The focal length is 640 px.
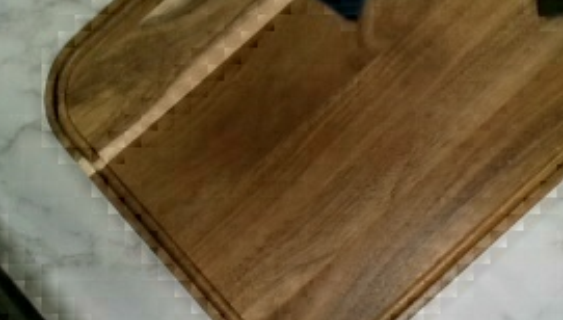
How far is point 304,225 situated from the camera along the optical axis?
445 mm

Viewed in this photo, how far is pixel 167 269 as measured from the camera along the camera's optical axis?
46.6cm

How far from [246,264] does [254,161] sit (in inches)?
2.88

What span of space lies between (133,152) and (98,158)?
0.03 metres

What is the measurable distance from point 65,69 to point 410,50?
0.26 metres

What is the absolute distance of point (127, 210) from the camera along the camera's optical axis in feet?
1.53

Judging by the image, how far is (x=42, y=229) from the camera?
48.2cm

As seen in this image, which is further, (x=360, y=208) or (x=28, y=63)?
(x=28, y=63)

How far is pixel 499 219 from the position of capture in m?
0.43

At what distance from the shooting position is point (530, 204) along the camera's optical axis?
0.43 meters

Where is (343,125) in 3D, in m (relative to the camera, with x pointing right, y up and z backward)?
(0.044, 0.024, -0.451)

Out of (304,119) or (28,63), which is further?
(28,63)

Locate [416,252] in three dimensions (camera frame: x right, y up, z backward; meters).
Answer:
(0.092, -0.063, -0.433)

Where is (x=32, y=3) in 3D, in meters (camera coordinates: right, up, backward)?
(-0.191, 0.120, -0.512)

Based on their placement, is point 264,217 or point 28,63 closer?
point 264,217

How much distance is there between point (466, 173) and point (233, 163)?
163mm

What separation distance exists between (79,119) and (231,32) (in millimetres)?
128

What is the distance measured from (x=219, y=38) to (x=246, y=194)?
0.381ft

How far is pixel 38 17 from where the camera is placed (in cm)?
50.9

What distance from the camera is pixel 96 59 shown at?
1.602 feet

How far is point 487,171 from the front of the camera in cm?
43.5
